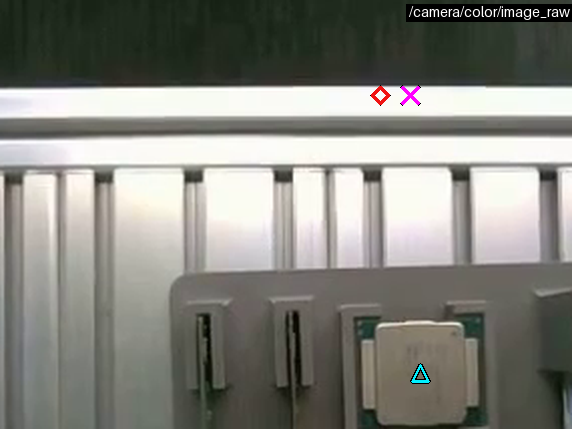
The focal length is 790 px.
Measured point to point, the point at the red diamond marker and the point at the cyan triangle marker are 128 mm apart.
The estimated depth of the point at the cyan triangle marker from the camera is 324 mm.
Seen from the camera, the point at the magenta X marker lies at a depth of 368 mm.
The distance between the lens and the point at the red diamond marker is 368 mm.
